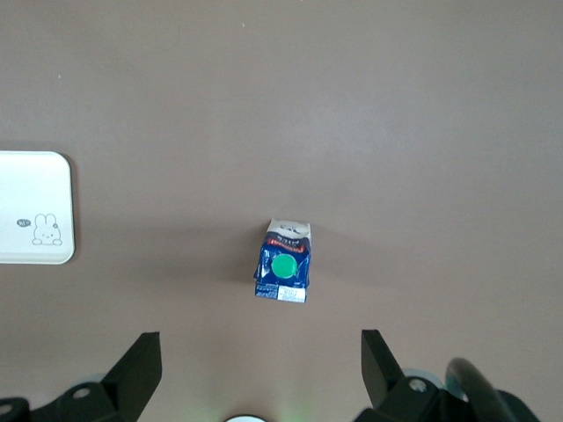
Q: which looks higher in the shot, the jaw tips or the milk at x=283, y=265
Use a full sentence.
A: The milk at x=283, y=265 is higher in the shot.
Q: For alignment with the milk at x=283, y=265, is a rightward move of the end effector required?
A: Yep
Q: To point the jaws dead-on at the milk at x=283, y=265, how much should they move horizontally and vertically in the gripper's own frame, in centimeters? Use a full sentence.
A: The alignment correction needed for the milk at x=283, y=265 in the tool frame is 1.4 cm right and 4.7 cm down.
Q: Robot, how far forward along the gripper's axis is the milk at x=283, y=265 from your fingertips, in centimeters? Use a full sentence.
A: The remaining forward travel before the fingers are even with the milk at x=283, y=265 is 29.8 cm.
